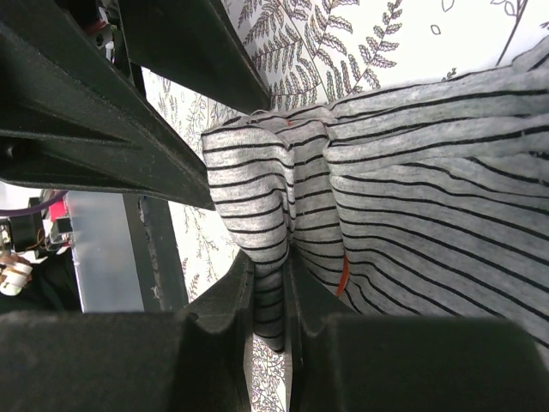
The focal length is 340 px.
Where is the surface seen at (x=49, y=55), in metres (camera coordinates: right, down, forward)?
(-0.057, -0.039, 0.085)

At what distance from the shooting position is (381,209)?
121 millimetres

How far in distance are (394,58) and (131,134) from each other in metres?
0.09

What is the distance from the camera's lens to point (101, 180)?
12.4 centimetres

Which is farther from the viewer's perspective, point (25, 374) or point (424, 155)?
point (424, 155)

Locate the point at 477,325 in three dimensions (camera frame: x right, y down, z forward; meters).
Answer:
(0.020, 0.011, 0.033)

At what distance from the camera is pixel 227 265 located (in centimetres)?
22.2

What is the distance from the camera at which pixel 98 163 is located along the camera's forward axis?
12.2cm

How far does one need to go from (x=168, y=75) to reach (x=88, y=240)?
479 mm

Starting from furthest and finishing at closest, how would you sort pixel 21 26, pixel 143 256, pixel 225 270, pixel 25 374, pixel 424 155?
pixel 143 256
pixel 225 270
pixel 424 155
pixel 21 26
pixel 25 374

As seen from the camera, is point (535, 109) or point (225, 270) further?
point (225, 270)

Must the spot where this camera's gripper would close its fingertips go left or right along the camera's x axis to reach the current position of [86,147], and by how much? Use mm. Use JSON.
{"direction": "left", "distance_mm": 64}

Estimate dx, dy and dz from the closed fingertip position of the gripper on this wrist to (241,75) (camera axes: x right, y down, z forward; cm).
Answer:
(-1.4, -8.2, 0.9)

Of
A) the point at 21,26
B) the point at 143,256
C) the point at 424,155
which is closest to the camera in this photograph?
the point at 21,26

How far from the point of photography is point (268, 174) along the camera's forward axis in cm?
11.5

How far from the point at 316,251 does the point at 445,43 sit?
85 millimetres

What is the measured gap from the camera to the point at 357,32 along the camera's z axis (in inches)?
5.06

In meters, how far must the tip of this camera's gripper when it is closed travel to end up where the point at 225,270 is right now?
0.09

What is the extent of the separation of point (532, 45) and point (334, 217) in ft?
0.26

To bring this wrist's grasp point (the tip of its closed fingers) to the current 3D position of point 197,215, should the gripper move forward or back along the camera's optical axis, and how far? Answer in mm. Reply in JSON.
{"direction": "forward", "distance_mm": 97}

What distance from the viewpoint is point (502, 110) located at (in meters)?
0.09

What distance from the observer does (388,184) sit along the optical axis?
0.386 ft

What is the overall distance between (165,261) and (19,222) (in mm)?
788

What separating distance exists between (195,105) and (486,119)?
184mm

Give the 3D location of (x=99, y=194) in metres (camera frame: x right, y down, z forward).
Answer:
(-0.247, -0.022, 0.471)

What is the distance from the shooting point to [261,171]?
11.3 centimetres

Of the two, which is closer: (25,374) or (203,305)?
(25,374)
